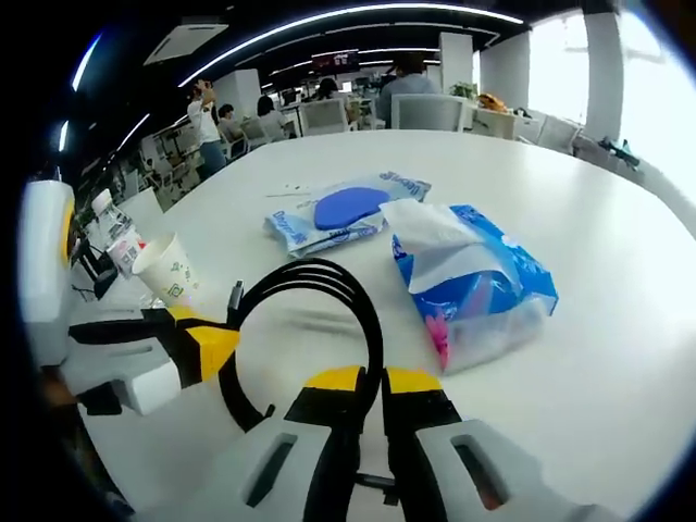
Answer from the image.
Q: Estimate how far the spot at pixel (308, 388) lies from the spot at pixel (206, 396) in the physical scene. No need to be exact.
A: ~6 inches.
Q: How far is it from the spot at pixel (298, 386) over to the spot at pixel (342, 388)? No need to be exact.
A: ~4 inches.
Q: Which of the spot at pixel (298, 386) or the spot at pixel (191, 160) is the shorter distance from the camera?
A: The spot at pixel (298, 386).
